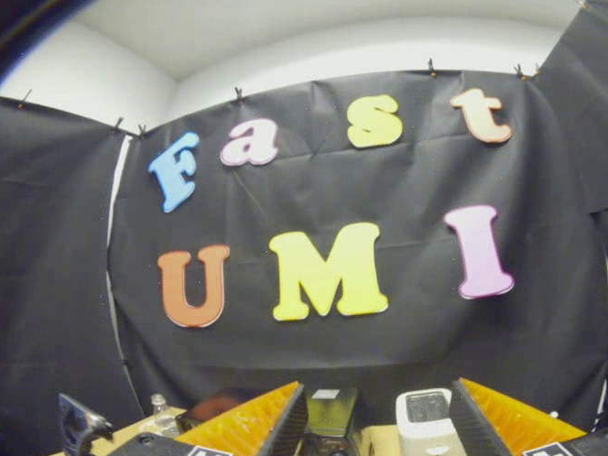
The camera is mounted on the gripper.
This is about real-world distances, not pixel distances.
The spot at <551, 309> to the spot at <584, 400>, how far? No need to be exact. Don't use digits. Forty-one centimetres
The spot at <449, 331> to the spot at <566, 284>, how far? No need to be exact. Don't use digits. Forty-one centimetres
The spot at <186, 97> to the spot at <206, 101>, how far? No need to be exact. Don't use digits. Fifteen centimetres
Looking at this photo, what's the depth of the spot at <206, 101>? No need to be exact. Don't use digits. One hundred twenty centimetres
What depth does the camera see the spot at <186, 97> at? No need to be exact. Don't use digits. One hundred twenty-three centimetres
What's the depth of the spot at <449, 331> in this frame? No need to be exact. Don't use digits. Seventy centimetres
